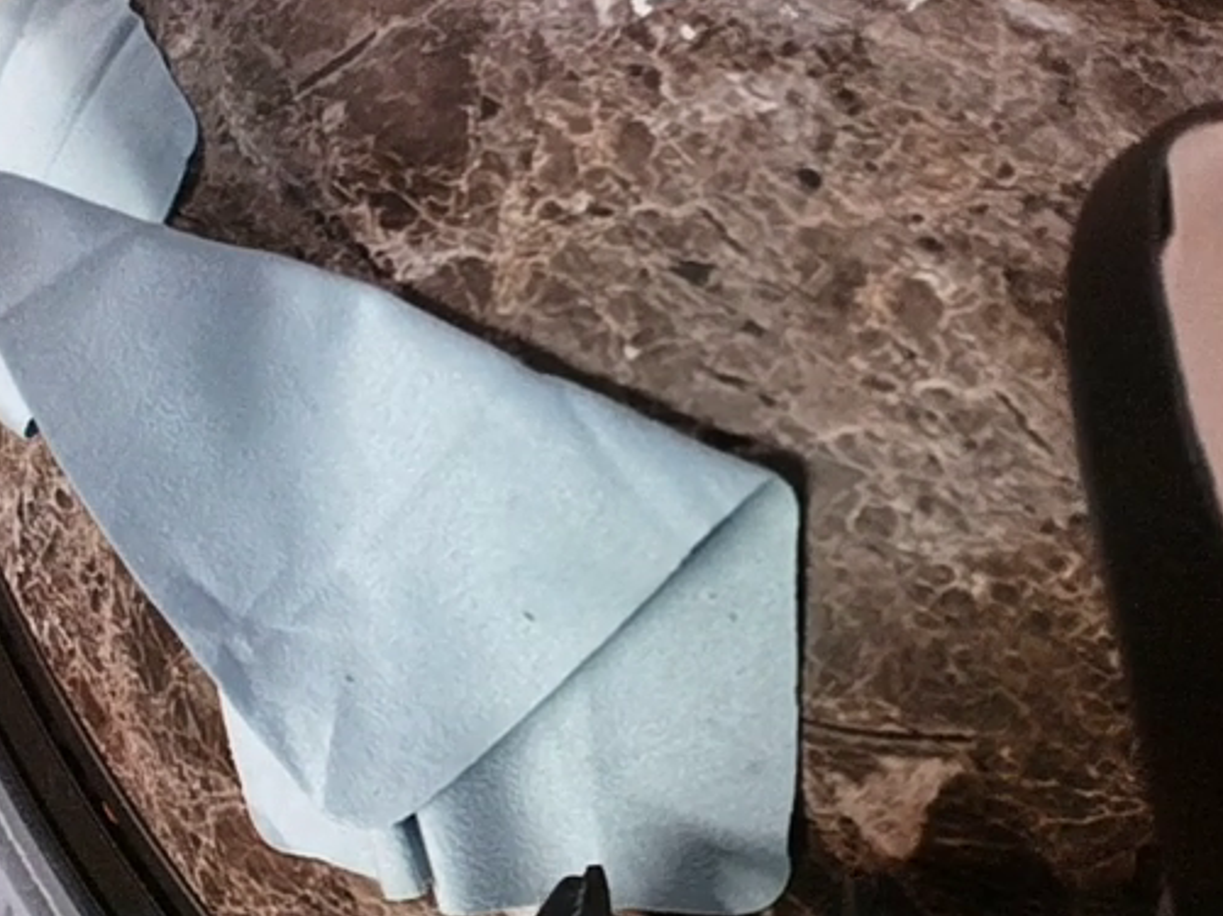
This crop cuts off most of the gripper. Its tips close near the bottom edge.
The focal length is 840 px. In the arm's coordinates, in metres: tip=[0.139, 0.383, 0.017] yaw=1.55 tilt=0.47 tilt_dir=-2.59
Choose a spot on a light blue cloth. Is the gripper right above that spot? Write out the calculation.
Light blue cloth: pixel (487, 609)
Spot straight below the gripper: (735, 892)
Gap right in the image ≈ -0.029 m
Gap up in the image ≈ 0.036 m
Image right, in the arm's axes = (cos(yaw), sin(yaw)) = (cos(1.55), sin(1.55)) = (0.021, 1.000)
Image up, in the arm's axes = (-sin(yaw), cos(yaw)) = (-1.000, 0.021)
Move = gap right × image right + gap up × image up = -0.029 × (0.021, 1.000) + 0.036 × (-1.000, 0.021) = (-0.037, -0.028) m
New position = tip + move = (0.139, 0.383) + (-0.037, -0.028) = (0.102, 0.355) m
Distance to move = √((-0.037)² + (-0.028)²) = 0.046 m
Lined up (within 0.02 m)? 0.046 ≥ 0.02, so no
